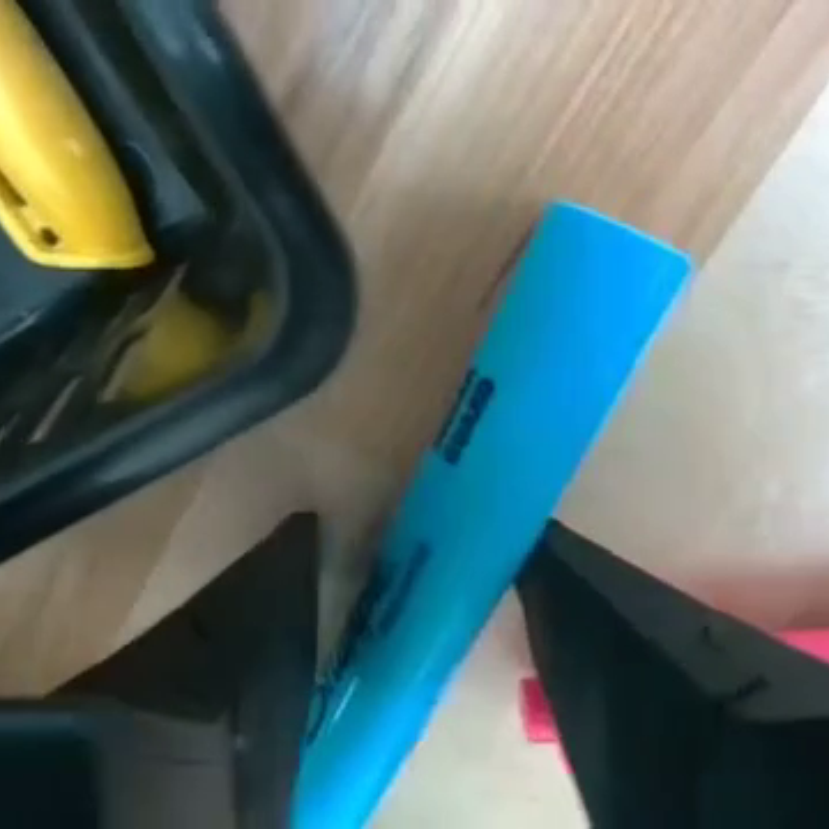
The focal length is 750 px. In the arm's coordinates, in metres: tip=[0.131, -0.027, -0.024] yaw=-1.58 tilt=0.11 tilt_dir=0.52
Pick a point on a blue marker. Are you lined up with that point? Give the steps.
Blue marker: pixel (602, 277)
Spot straight below the gripper: (428, 551)
Gap right in the picture: about 0.017 m
Gap up in the picture: about 0.041 m
Picture right, in the arm's axes = (cos(yaw), sin(yaw)) = (cos(-1.58), sin(-1.58)) = (-0.009, -1.000)
Picture up, in the arm's axes = (-sin(yaw), cos(yaw)) = (1.000, -0.009)
Move = gap right * picture right + gap up * picture up = 0.017 * (-0.009, -1.000) + 0.041 * (1.000, -0.009) = (0.041, -0.017) m
Goal = tip + move = (0.131, -0.027) + (0.041, -0.017) = (0.172, -0.044) m
Distance to move = sqrt(0.041^2 + (-0.017)^2) = 0.044 m
Lined up (within 0.02 m)? 0.044 >= 0.02, so no
